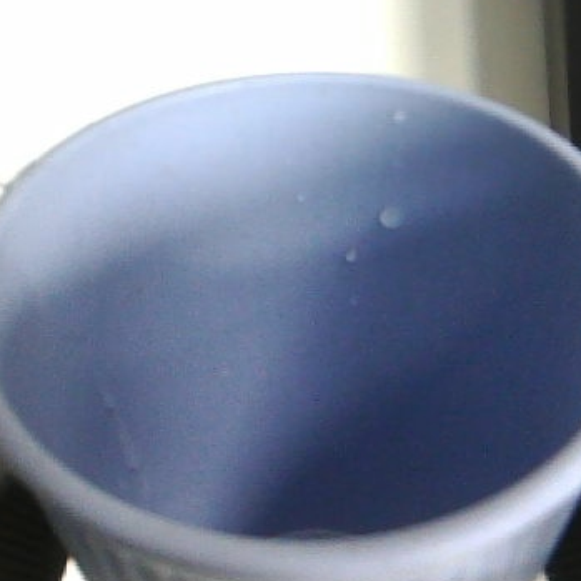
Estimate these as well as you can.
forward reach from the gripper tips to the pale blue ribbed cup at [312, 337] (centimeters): 2.6
